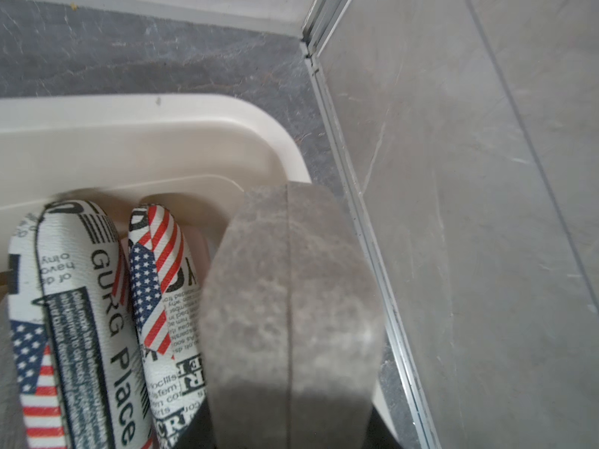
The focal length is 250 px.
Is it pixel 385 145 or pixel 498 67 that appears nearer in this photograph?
pixel 498 67

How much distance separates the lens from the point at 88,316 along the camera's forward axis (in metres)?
0.112

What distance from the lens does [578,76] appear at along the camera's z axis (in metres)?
0.202

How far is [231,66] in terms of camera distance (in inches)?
13.23

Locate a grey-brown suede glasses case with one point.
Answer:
[291,304]

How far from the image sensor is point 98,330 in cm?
11.4

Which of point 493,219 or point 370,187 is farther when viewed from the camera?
point 370,187

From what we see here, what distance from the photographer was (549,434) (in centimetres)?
26.8

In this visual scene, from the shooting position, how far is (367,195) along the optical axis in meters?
0.429

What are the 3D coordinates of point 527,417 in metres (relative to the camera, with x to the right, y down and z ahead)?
(0.247, 0.194, 0.282)

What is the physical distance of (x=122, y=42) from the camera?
28.1cm

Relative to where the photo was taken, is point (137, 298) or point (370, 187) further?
point (370, 187)

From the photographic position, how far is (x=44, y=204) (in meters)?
0.123

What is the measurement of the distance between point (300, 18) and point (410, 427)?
577 millimetres

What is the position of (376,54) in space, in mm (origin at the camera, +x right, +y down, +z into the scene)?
(110, -226, 363)

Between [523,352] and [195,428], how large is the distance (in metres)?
0.347

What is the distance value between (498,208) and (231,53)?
370 millimetres

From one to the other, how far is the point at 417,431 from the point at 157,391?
15.00 inches
